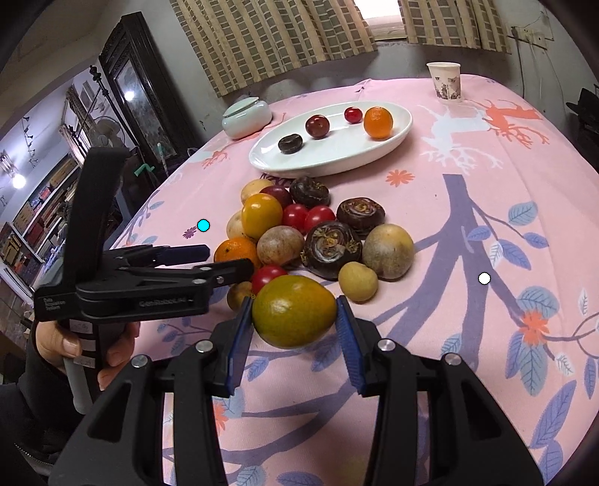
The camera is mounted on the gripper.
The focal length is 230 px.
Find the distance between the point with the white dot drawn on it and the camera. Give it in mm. 124 mm
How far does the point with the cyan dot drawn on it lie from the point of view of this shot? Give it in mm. 317 mm
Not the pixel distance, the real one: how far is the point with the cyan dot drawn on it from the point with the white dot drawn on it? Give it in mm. 335 mm
